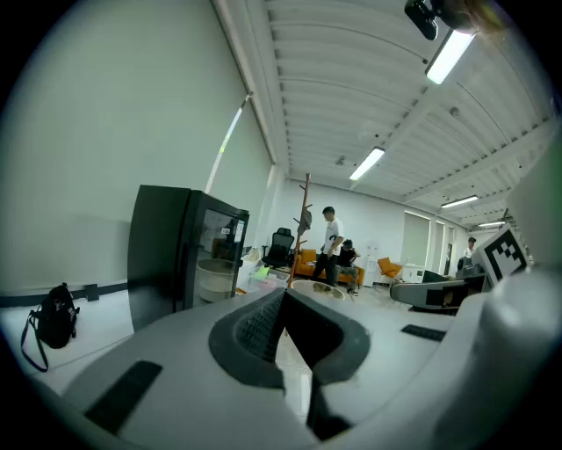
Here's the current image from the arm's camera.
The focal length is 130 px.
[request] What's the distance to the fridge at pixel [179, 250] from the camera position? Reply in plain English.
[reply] Seen from the camera, the fridge at pixel [179, 250] lies at a depth of 1.1 ft.
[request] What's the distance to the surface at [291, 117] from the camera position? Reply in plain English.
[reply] Seen from the camera, the surface at [291, 117] lies at a depth of 6.3 ft.
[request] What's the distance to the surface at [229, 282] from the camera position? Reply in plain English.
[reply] Seen from the camera, the surface at [229, 282] lies at a depth of 2.0 ft.
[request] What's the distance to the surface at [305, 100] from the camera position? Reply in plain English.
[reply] Seen from the camera, the surface at [305, 100] lies at a depth of 5.0 ft.
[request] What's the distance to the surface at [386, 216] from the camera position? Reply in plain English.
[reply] Seen from the camera, the surface at [386, 216] lies at a depth of 11.9 ft.
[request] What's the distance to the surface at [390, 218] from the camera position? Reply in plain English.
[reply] Seen from the camera, the surface at [390, 218] lies at a depth of 11.9 ft.
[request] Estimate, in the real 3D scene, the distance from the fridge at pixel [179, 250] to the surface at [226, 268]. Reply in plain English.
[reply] The distance separating the fridge at pixel [179, 250] and the surface at [226, 268] is roughly 0.9 ft.
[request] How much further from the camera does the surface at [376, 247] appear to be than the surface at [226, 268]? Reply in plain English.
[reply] The camera's distance to the surface at [376, 247] is greater than its distance to the surface at [226, 268] by 9.7 ft.
